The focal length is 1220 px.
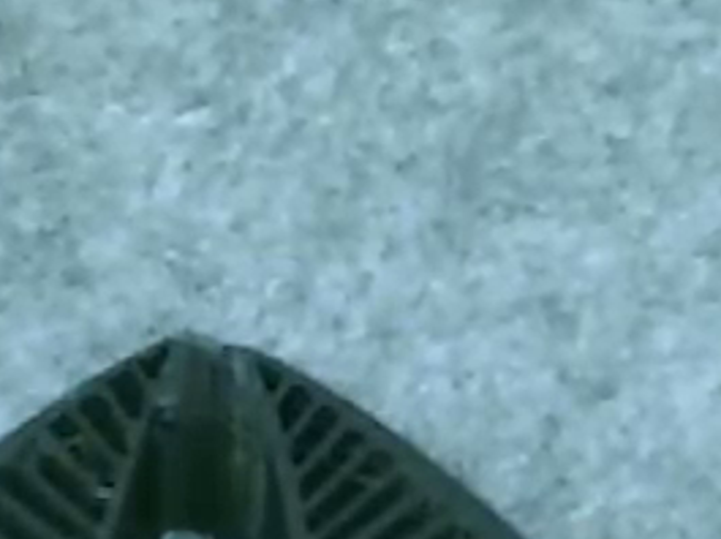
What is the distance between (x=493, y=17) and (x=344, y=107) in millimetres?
17

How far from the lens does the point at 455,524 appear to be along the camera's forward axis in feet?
0.32

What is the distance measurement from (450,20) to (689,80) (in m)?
0.02

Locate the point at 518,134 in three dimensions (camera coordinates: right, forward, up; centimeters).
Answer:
(1.5, 12.0, 1.3)

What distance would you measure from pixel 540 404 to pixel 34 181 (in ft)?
0.18

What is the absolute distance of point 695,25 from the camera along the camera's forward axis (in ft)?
0.39

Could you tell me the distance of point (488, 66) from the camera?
11.9cm

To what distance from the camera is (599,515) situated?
12.5 cm

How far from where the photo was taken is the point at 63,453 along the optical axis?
0.10 m

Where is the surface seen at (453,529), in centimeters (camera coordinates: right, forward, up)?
(0.7, 9.9, -2.0)

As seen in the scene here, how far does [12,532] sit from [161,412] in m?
0.02

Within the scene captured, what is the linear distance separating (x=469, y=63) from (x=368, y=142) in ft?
0.04

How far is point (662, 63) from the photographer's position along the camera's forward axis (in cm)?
11.9

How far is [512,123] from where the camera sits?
12.0cm

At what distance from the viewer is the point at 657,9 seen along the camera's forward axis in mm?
118

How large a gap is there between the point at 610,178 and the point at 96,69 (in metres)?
0.05

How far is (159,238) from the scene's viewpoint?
0.394 ft

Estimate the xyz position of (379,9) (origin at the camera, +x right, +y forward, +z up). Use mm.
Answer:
(2, 117, 25)
